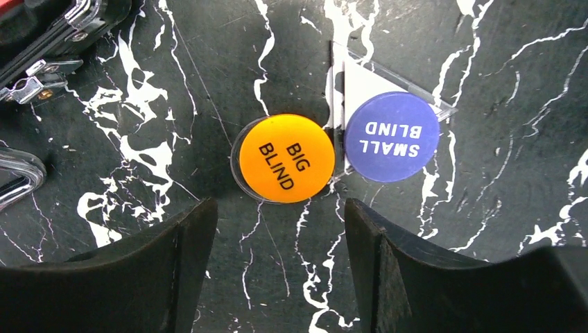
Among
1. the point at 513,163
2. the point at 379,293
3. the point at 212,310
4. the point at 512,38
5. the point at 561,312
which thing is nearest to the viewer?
the point at 561,312

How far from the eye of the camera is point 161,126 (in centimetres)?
15.6

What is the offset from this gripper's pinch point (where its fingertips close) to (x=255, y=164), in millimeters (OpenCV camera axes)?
(-12, -20, 5)

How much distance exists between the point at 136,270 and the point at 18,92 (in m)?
0.094

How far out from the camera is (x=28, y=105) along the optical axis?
0.150 metres

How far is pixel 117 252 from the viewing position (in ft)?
0.262

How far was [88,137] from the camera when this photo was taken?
157 millimetres

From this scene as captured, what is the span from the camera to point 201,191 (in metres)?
0.172

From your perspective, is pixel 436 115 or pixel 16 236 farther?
pixel 16 236

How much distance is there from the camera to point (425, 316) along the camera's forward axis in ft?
0.205

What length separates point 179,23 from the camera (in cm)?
13.6

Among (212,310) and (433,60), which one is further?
(212,310)

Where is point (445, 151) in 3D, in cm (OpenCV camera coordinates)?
(8.3, -1.0, 16.5)

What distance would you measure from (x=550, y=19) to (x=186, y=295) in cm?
19.8

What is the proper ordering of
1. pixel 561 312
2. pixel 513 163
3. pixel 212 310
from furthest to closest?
pixel 212 310, pixel 513 163, pixel 561 312

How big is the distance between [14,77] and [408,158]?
17.1 centimetres

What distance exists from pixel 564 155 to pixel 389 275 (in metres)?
0.155

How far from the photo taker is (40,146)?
6.25 inches

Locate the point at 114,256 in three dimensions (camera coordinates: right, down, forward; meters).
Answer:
(-0.046, 0.022, 0.076)

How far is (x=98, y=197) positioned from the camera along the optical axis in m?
0.172

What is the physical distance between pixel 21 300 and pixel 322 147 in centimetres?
12.3

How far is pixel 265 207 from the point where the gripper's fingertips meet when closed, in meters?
0.030

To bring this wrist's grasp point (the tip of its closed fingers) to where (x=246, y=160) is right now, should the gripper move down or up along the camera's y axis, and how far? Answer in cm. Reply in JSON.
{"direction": "up", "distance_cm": 2.2}

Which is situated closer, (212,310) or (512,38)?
(512,38)

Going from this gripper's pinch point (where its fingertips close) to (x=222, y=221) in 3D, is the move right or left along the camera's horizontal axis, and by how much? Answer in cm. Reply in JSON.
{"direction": "left", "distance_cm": 3.5}

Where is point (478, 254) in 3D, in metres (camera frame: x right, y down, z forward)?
(0.121, 0.056, 0.196)

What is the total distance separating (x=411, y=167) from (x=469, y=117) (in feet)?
0.134
